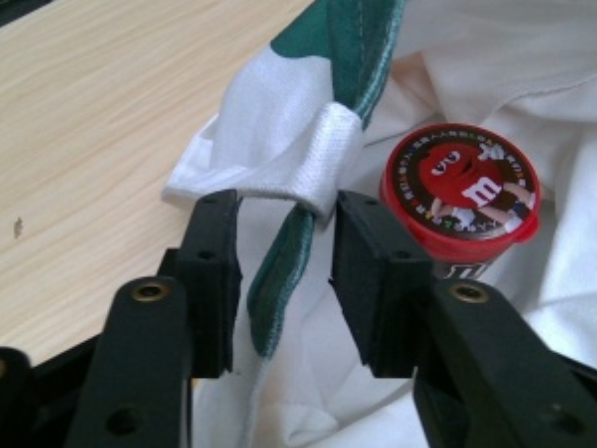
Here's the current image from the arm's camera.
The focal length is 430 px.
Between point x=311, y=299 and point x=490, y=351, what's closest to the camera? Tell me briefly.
It looks like point x=490, y=351 is nearer.
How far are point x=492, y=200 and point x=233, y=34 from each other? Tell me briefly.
About 26.5 cm apart.
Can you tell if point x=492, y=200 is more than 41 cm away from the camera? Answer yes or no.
no
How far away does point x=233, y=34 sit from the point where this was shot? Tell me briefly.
It's 36.0 cm away.
